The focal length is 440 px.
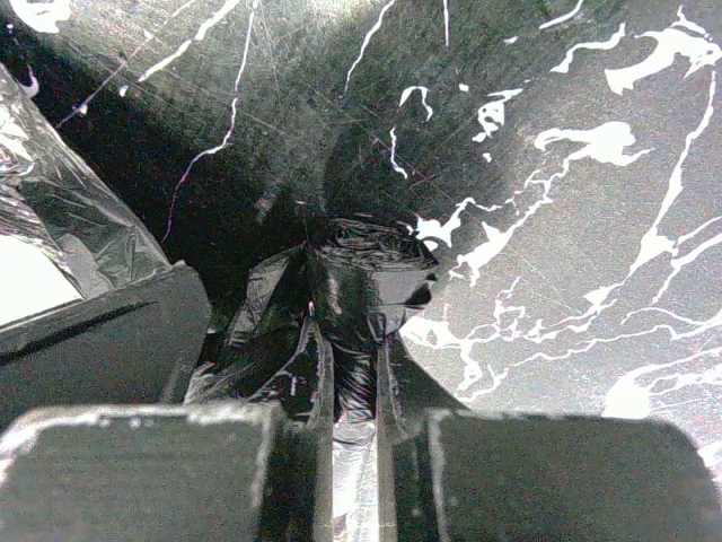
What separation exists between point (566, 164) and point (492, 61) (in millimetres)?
30

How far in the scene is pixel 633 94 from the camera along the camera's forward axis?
92mm

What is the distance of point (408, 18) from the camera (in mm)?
89

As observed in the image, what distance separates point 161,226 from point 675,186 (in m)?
0.142

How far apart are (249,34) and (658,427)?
102mm

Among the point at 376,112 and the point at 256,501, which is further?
the point at 376,112

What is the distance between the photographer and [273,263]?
13.5 centimetres

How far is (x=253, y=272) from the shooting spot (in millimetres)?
139

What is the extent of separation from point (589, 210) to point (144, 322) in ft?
0.348

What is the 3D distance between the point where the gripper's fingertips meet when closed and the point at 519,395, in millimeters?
67

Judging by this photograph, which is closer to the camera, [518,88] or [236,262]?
[518,88]

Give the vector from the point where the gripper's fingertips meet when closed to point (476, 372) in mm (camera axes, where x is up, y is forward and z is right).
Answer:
(-15, 11, 42)

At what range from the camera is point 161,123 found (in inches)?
4.51

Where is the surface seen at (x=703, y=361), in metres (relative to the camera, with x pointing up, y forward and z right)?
(-0.027, 0.138, 0.107)

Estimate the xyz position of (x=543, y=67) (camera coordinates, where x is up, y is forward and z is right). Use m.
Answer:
(0.043, 0.091, 0.037)

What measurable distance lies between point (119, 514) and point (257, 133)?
98 mm

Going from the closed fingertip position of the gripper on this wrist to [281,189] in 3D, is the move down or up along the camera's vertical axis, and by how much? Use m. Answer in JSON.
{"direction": "up", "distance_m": 0.043}

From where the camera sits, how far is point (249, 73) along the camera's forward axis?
0.102m

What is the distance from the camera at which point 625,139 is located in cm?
9.8

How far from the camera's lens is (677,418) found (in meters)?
0.159

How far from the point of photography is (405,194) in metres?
0.117

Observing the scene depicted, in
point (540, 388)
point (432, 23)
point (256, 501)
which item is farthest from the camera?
point (540, 388)

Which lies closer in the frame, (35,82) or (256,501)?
(256,501)

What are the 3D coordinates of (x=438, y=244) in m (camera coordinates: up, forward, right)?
(0.009, 0.126, 0.021)

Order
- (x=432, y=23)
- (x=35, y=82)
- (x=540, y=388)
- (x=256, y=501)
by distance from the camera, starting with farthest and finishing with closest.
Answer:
(x=540, y=388) > (x=35, y=82) > (x=432, y=23) > (x=256, y=501)

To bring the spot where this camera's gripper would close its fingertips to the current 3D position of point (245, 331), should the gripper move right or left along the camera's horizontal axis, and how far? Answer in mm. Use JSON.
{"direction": "left", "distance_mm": 35}

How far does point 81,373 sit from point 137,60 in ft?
0.244
